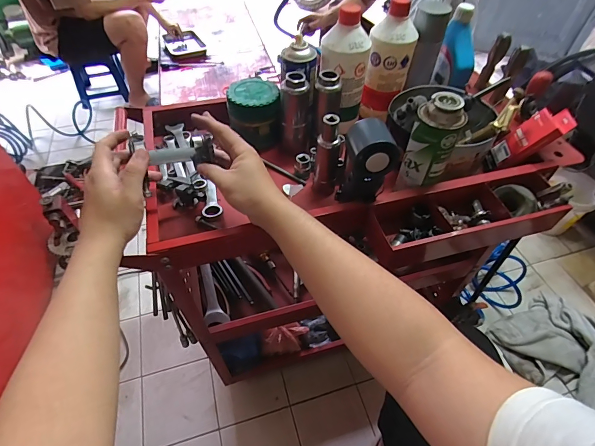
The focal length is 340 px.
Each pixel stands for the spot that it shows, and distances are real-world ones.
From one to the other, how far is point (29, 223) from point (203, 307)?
0.939 m

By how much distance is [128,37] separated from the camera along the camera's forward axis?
1672mm

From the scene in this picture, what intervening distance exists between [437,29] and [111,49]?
193.8 centimetres

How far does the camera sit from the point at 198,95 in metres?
1.779

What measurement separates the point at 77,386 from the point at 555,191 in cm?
67.7

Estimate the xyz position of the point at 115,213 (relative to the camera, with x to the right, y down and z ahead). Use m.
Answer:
(-0.213, -0.012, 0.403)

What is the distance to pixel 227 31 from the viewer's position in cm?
237.8

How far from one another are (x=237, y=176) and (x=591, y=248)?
5.378 feet

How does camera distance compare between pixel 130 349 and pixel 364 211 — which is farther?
pixel 130 349

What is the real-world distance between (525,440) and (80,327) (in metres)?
0.364

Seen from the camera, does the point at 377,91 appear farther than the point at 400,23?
Yes

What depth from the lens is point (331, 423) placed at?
969 millimetres

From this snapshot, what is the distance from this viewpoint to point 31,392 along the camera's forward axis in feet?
0.863

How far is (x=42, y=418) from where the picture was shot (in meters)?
0.255

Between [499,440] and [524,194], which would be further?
[524,194]

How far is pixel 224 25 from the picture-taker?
8.110 ft

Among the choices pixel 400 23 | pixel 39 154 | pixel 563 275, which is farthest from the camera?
pixel 39 154

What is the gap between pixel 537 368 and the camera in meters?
1.054

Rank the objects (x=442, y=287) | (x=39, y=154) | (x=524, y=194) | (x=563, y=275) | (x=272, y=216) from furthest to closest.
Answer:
(x=39, y=154), (x=563, y=275), (x=442, y=287), (x=524, y=194), (x=272, y=216)

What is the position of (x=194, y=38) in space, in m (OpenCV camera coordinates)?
(-0.660, -1.184, 2.213)

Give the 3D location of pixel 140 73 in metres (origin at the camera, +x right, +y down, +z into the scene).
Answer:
(-0.837, -0.797, 1.837)

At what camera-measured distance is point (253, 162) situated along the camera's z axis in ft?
1.485

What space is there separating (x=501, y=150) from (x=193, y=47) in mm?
2083
